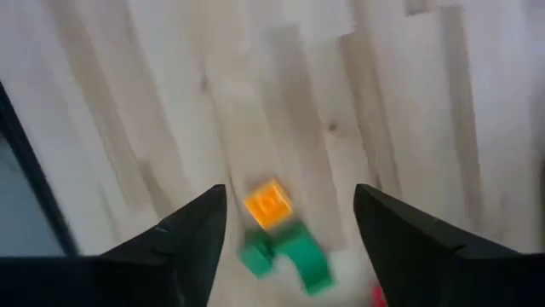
Input: Sideways move to line up with the yellow block @ (267, 203), please. I need it in inches. Use a full sentence.
Output: Measured left/right from the fingertips, the yellow block @ (267, 203) sits 0.6 inches left.
Input: What is the distance that the fingertips are from the green block @ (295, 244)? I need it in inches. Tell me briefly.
Output: The green block @ (295, 244) sits 6.4 inches from the gripper's fingertips.
Input: Looking at the wrist camera feed, what's the up/down separation between the yellow block @ (267, 203) and the gripper's pointing line? I need it in inches. Use a full sentence.
Output: The TCP, moving up or down in the tool frame to center on the yellow block @ (267, 203), needs to go 3.0 inches down.
Input: Tell me whether the jaws would still fall short of the yellow block @ (267, 203) once pushed 2.1 inches along their axis.
Output: yes
